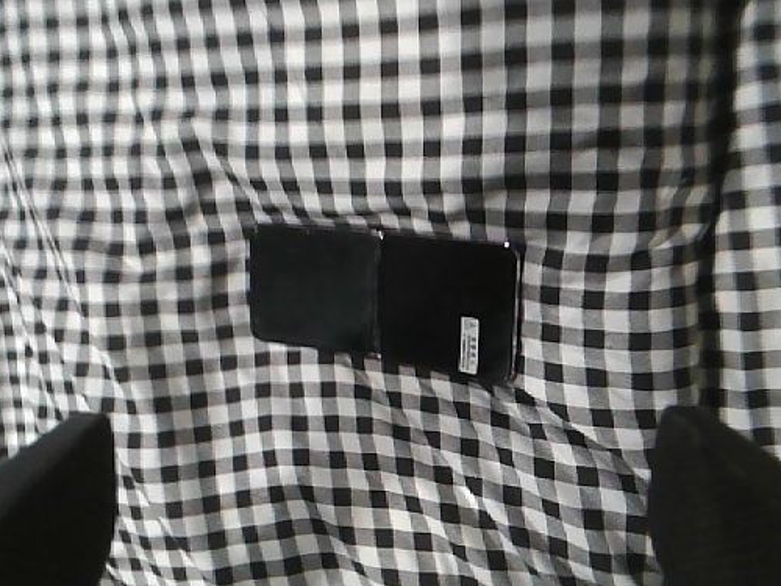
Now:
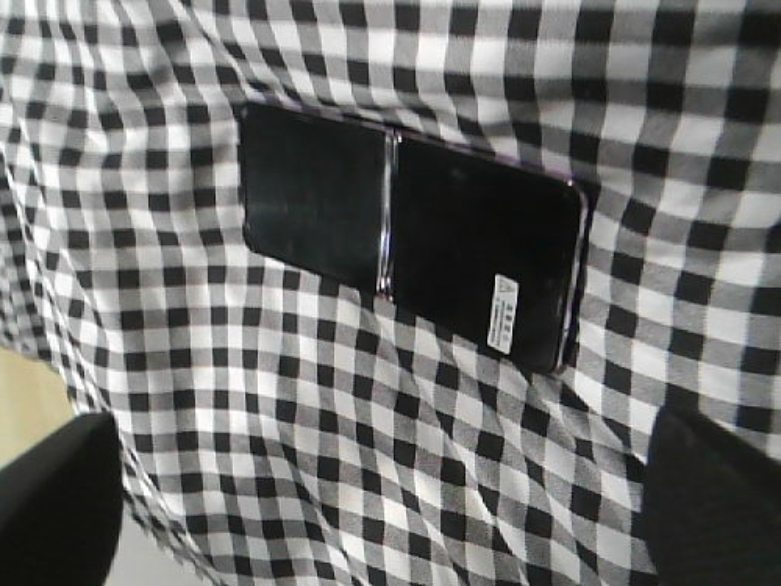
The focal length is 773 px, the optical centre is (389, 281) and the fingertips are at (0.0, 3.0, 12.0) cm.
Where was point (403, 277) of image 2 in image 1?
[389, 334]
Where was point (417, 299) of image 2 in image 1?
[401, 348]
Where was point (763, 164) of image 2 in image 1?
[621, 215]
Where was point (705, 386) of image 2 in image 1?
[609, 365]
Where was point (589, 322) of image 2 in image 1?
[529, 338]
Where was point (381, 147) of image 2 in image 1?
[367, 243]
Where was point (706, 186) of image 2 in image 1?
[591, 232]
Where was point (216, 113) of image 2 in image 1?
[230, 235]
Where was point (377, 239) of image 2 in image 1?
[366, 311]
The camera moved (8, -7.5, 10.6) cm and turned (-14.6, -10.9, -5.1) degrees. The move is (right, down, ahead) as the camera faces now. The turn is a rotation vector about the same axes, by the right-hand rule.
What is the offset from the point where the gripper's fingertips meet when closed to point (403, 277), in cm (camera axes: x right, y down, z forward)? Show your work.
Match in image 1: (389, 334)
Lens distortion: small
Without the rotation = (389, 334) rotated by (14.6, 10.9, 5.1) degrees = (544, 141)
Parallax in x = 544 - 403 = 141 px
Pixels from centre = 544 - 389 = 155 px
Depth = (focal length * move right - pixels from centre * move ahead) / parallax = (773 * 8 - 155 * 10.6) / 141 = (6184 - 1643) / 141 = 4541 / 141 = 32.2 cm
Right of the camera = (x - centre x) * depth / focal length = (403 - 389) * 32.2 / 773 = 0.6 cm
Down from the camera = (y - centre y) * depth / focal length = (277 - 281) * 32.2 / 773 = -0.2 cm
Offset = (right, down, depth) - fingertips = (0.6, -0.2, 32.2) - (0.0, 3.0, 12.0) = (0.6, -3.2, 20.2) cm
If I closed now, would that point be between the fingertips? no
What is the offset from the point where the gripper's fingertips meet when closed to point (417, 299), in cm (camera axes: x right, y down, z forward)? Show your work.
Match in image 1: (401, 348)
Lens distortion: small
Without the rotation = (401, 348) rotated by (14.6, 10.9, 5.1) degrees = (555, 156)
Parallax in y = 156 - 299 = -143 px
Pixels from centre = 156 - 281 = -125 px
Depth = (focal length * move down - pixels from centre * move ahead) / parallax = (773 * (-7.5) - (-125) * 10.6) / (-143) = (-5797.5 - (-1325)) / (-143) = -4472.5 / (-143) = 31.3 cm
Right of the camera = (x - centre x) * depth / focal length = (417 - 389) * 31.3 / 773 = 1.1 cm
Down from the camera = (y - centre y) * depth / focal length = (299 - 281) * 31.3 / 773 = 0.7 cm
Offset = (right, down, depth) - fingertips = (1.1, 0.7, 31.3) - (0.0, 3.0, 12.0) = (1.1, -2.3, 19.3) cm
If I closed now, would that point be between the fingertips? no
